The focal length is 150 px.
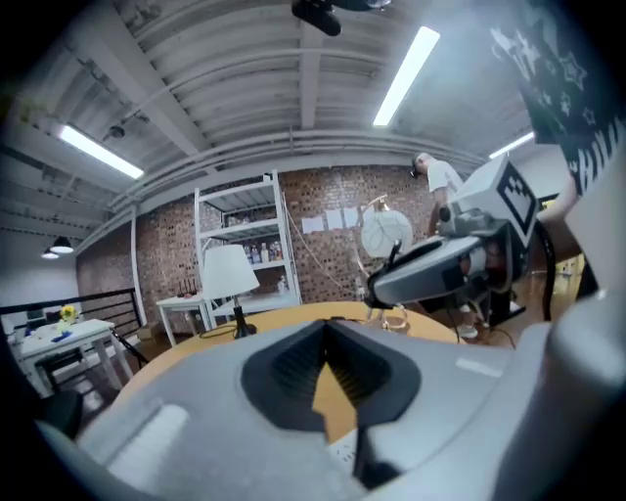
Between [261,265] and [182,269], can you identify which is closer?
[261,265]

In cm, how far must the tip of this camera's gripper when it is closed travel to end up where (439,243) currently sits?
13.1

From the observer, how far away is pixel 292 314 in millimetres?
683

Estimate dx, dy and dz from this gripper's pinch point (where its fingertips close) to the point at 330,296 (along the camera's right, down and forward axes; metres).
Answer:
(0.162, 0.585, 1.771)

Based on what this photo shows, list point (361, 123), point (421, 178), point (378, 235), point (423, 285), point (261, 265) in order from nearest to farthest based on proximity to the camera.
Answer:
point (423, 285) < point (378, 235) < point (261, 265) < point (361, 123) < point (421, 178)

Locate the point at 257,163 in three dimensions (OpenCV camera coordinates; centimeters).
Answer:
(-86.1, -121.7, 186.6)

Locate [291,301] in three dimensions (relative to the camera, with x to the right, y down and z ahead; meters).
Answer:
(-0.233, 0.498, 1.291)

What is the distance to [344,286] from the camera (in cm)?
190.9

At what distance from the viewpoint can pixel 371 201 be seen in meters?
2.021

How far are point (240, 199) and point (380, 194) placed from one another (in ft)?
6.348

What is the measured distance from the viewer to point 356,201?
6.562 feet

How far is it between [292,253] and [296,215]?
0.511 meters

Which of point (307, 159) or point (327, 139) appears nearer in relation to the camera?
point (327, 139)

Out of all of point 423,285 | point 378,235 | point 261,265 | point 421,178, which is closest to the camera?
point 423,285

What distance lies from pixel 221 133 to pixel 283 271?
2056mm

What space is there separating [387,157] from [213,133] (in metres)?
2.623

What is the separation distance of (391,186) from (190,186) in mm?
3146

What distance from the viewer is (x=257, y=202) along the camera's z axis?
173.0 cm

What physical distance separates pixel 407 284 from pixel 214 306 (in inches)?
70.82

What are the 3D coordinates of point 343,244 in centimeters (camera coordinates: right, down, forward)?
(35.6, -5.1, 194.6)

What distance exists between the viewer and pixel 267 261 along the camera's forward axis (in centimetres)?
139.4

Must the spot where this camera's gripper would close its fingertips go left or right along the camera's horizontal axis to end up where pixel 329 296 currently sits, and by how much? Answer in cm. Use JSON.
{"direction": "right", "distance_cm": 14.9}

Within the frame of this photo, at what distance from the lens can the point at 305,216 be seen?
192.1cm

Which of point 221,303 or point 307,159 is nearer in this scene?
point 221,303

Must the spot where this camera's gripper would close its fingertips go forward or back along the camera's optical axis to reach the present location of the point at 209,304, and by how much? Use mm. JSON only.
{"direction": "forward", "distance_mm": 1085}

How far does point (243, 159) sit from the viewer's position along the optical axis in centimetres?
179.2

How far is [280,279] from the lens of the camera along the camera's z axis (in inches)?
72.44
